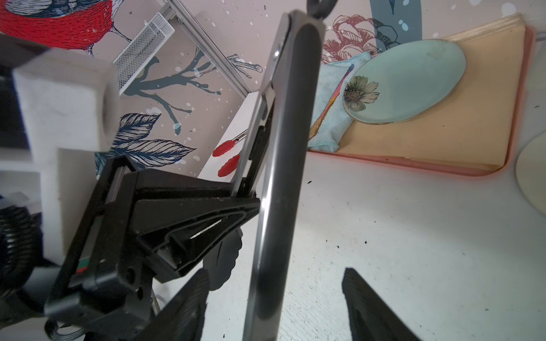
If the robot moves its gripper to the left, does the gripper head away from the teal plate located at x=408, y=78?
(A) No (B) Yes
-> (B)
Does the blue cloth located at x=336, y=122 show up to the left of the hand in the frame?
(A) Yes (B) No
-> (B)
